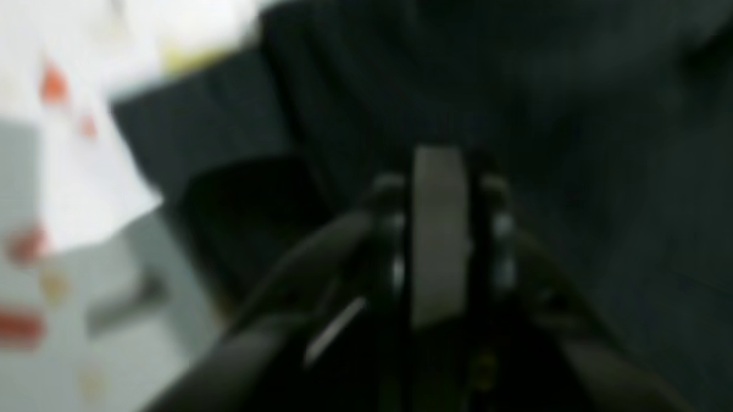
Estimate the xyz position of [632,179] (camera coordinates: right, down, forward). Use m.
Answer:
(0.072, -0.007, 0.172)

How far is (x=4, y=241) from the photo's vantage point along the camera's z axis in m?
0.154

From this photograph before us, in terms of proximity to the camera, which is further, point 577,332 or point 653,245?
point 653,245

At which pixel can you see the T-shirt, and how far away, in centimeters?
(618,107), 17.6 centimeters

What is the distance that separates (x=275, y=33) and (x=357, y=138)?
3.6cm

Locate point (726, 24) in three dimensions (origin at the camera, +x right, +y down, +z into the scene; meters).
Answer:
(0.108, -0.054, 0.192)

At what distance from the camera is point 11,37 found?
0.540 ft

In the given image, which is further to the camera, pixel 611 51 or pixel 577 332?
pixel 611 51

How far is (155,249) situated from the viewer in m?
0.159

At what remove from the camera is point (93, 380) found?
151mm

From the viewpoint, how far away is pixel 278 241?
0.163 meters

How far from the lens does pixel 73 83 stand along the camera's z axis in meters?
0.165

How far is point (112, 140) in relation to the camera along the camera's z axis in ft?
0.535

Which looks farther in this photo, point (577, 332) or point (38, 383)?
point (38, 383)

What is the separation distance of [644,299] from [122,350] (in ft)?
0.419

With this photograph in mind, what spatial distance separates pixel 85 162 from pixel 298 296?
0.092 meters

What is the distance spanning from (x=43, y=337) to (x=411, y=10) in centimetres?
12.0

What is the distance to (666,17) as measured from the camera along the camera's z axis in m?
0.185
